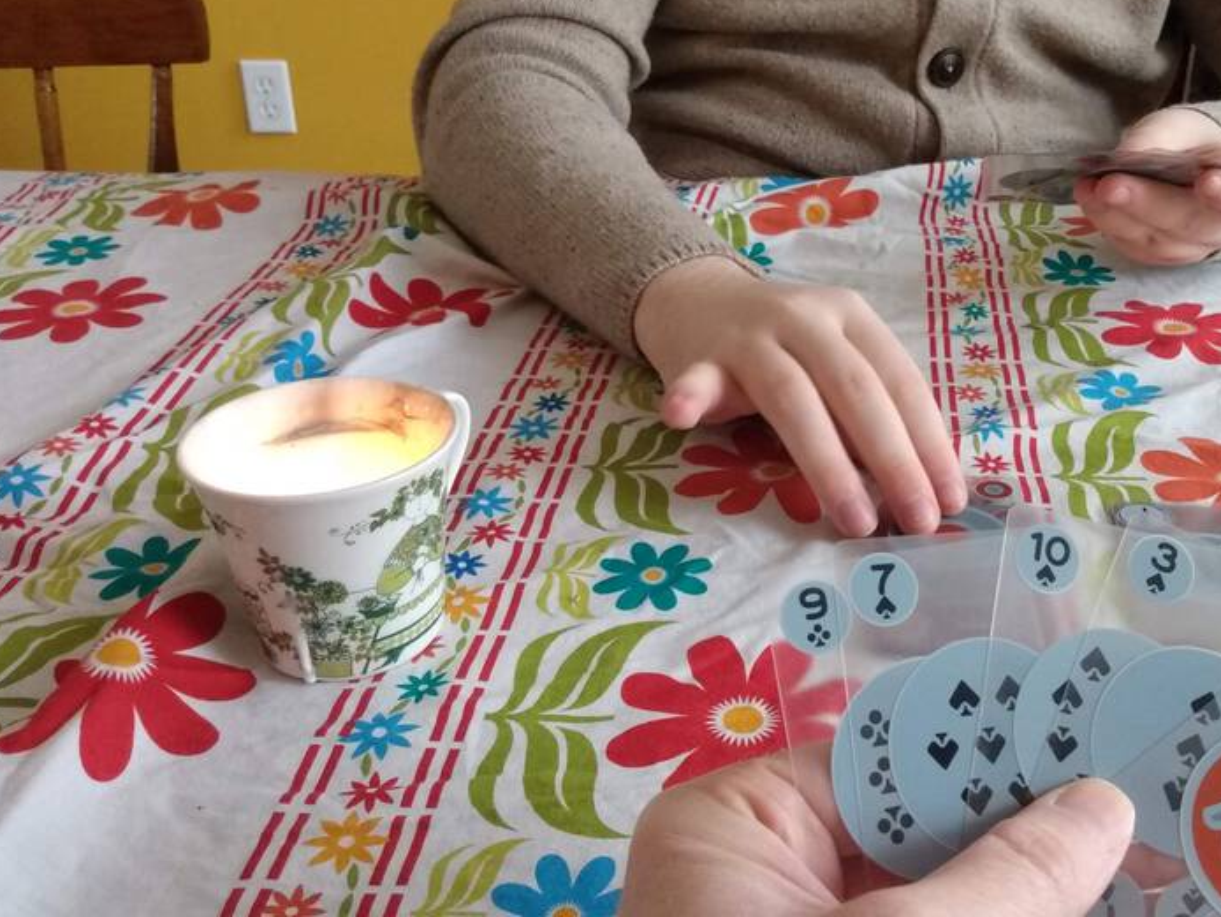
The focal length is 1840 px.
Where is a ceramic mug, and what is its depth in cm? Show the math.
Location: (331, 514)
Edges: (314, 382), (352, 678)
Apparent span = sqrt((352 - 314)^2 + (678 - 382)^2) = 298 px
True span: about 8.3 cm
Depth = focal length * true span / apparent span = 1840 * 8.3 / 298 = 51.2 cm
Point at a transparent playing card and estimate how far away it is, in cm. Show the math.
Location: (884, 667)
Edges: (880, 884), (924, 537)
Apparent span = sqrt((924 - 880)^2 + (884 - 537)^2) = 350 px
True span: about 8.2 cm
Depth = focal length * true span / apparent span = 1840 * 8.2 / 350 = 43.1 cm
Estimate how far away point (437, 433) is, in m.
0.531
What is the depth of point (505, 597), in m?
0.556
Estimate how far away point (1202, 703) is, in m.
0.419
